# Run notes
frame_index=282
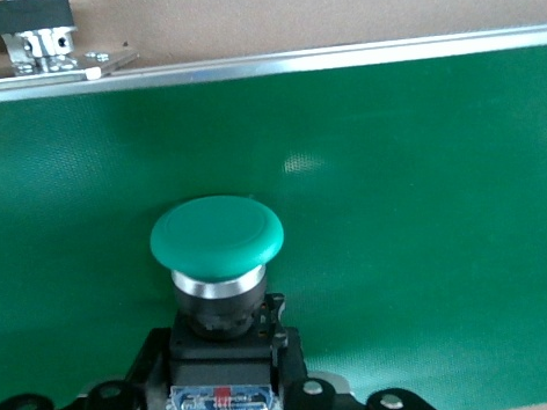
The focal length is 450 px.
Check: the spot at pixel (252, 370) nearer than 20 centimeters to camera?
Yes.
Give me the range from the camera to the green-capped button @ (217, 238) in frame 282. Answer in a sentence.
Looking through the camera, the green-capped button @ (217, 238) in frame 282 is about 12.5 centimeters away.
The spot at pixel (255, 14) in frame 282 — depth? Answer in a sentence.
The camera's distance to the spot at pixel (255, 14) in frame 282 comes out to 18.4 centimeters.
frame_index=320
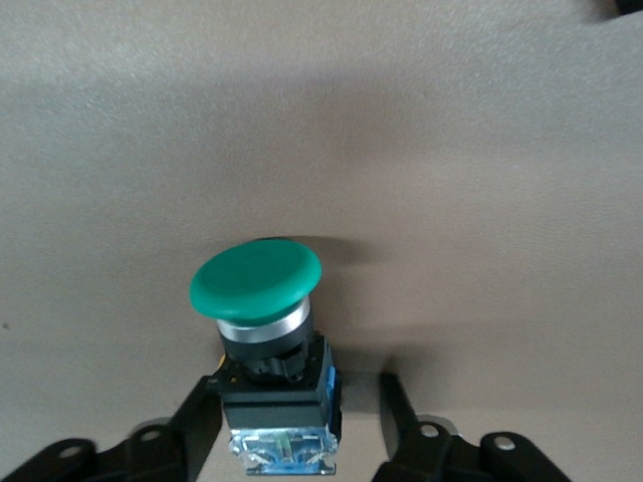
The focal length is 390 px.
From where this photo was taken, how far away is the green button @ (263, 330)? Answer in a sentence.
The depth at the green button @ (263, 330) is 11.1 centimeters.
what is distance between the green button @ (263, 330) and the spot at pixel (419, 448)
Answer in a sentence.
The distance separating the green button @ (263, 330) and the spot at pixel (419, 448) is roughly 5.3 centimeters.
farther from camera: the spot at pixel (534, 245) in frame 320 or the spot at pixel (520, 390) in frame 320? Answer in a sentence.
Comparing the spot at pixel (520, 390) in frame 320 and the spot at pixel (534, 245) in frame 320, the more distant object is the spot at pixel (520, 390) in frame 320.
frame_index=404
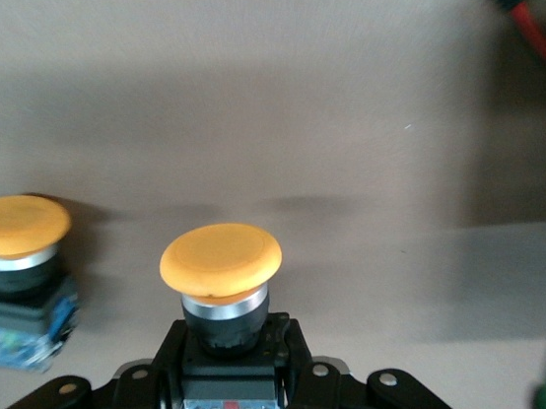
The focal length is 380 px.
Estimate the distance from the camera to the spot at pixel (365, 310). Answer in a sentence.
The spot at pixel (365, 310) has a depth from the camera of 20.2 centimeters.
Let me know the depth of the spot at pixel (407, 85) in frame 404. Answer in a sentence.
The depth of the spot at pixel (407, 85) in frame 404 is 15.2 centimeters.
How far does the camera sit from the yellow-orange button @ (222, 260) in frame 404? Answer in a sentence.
From the lens, the yellow-orange button @ (222, 260) in frame 404 is about 12.1 centimeters away.
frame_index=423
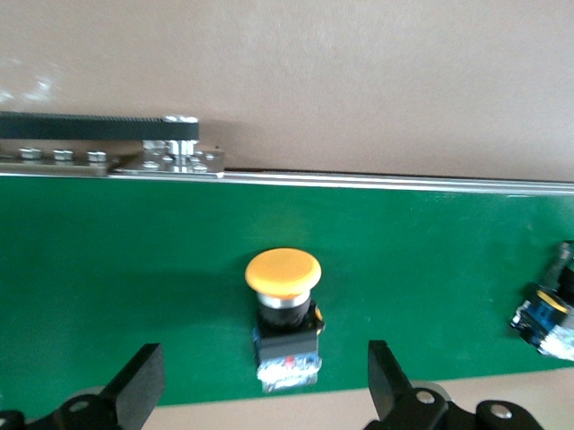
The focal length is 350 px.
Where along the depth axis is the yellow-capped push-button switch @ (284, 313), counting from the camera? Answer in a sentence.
The yellow-capped push-button switch @ (284, 313) sits 18.2 centimeters from the camera.
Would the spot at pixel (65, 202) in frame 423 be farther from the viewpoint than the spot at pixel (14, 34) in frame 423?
No.
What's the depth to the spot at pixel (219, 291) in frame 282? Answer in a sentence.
Seen from the camera, the spot at pixel (219, 291) in frame 282 lies at a depth of 12.5 centimeters.
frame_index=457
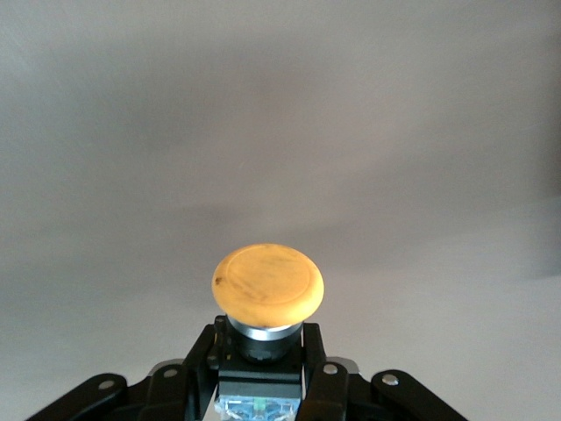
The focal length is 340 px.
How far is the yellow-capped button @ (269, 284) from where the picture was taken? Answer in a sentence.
From the viewpoint of this photo, the yellow-capped button @ (269, 284) is 11.8 centimeters away.
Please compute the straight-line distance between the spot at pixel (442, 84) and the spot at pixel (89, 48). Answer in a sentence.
Taking depth into account, the spot at pixel (442, 84) and the spot at pixel (89, 48) are 16.3 centimeters apart.
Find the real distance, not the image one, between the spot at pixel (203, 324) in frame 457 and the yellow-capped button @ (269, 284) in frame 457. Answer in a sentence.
The distance from the spot at pixel (203, 324) in frame 457 to the yellow-capped button @ (269, 284) in frame 457 is 15.7 centimeters.
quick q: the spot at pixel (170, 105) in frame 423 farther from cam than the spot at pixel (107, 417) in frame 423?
Yes.
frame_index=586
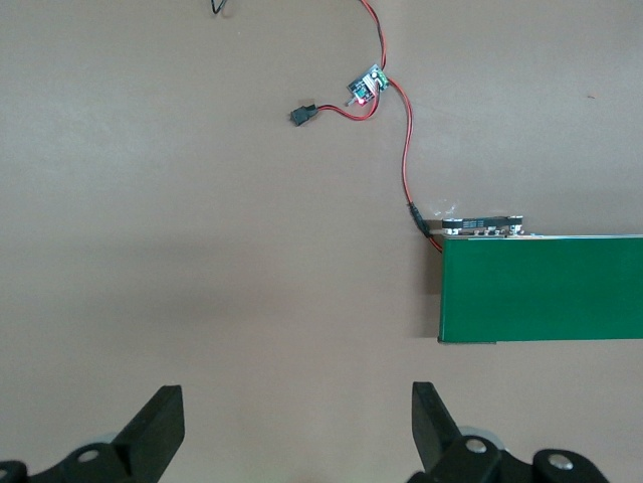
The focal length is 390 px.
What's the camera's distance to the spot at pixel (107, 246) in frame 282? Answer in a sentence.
From the lens, the spot at pixel (107, 246) in frame 282 is about 14.3 centimeters away.
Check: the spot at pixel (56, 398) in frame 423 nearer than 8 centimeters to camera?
No.
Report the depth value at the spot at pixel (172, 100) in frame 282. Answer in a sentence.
The depth of the spot at pixel (172, 100) in frame 282 is 12.7 centimeters.
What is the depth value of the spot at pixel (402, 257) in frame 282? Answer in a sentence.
The estimated depth of the spot at pixel (402, 257) in frame 282 from the camera is 15.8 centimeters.
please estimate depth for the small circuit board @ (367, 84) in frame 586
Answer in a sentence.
The z-distance from the camera to the small circuit board @ (367, 84) in frame 586 is 54.6 centimeters.
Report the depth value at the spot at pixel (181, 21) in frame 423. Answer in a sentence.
The photo places the spot at pixel (181, 21) in frame 423 at a depth of 20.7 centimeters.
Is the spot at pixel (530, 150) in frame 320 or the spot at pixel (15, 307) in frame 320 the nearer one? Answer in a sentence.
Checking the spot at pixel (530, 150) in frame 320 against the spot at pixel (15, 307) in frame 320, the one with less depth is the spot at pixel (530, 150) in frame 320.
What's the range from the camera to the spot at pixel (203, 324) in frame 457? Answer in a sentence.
The spot at pixel (203, 324) in frame 457 has a depth from the camera of 25.3 centimeters.
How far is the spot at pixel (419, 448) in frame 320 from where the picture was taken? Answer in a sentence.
The depth at the spot at pixel (419, 448) in frame 320 is 10.4 centimeters.
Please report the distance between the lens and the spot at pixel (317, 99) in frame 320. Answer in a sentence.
The camera's distance to the spot at pixel (317, 99) in frame 320 comes out to 11.2 centimeters.
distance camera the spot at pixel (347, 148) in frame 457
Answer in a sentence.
Measured from the camera, the spot at pixel (347, 148) in frame 457 is 17.8 centimeters away.
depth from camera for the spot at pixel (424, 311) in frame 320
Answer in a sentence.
Looking through the camera, the spot at pixel (424, 311) in frame 320 is about 13.6 centimeters away.
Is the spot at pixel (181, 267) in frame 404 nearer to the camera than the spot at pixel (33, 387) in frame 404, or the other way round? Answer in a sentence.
Between the spot at pixel (33, 387) in frame 404 and the spot at pixel (181, 267) in frame 404, the one that comes first in depth is the spot at pixel (181, 267) in frame 404.
